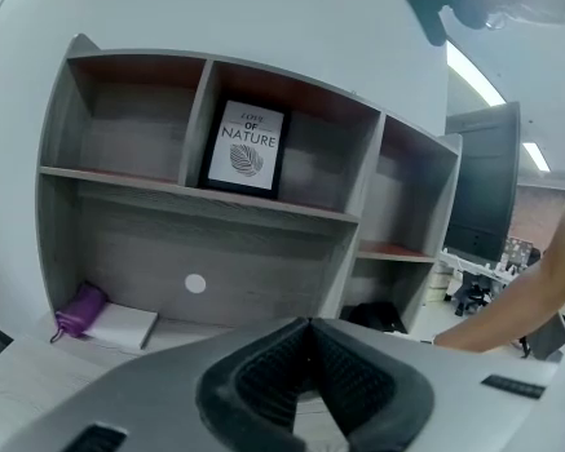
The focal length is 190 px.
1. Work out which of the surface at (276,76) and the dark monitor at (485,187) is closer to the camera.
The surface at (276,76).
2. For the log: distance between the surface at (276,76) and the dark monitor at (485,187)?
0.929 meters.
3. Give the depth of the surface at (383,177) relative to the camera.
0.465 meters.
